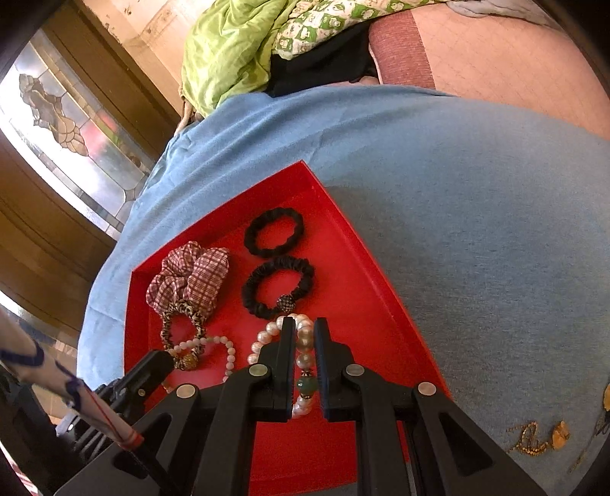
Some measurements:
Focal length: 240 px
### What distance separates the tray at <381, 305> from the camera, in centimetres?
about 14.7 centimetres

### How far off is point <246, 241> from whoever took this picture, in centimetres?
about 21.2 centimetres

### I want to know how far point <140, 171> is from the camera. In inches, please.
about 28.9 inches

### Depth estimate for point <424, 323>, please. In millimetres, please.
about 132 millimetres

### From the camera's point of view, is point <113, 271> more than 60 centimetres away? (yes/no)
no

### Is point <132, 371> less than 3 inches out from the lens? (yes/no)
no

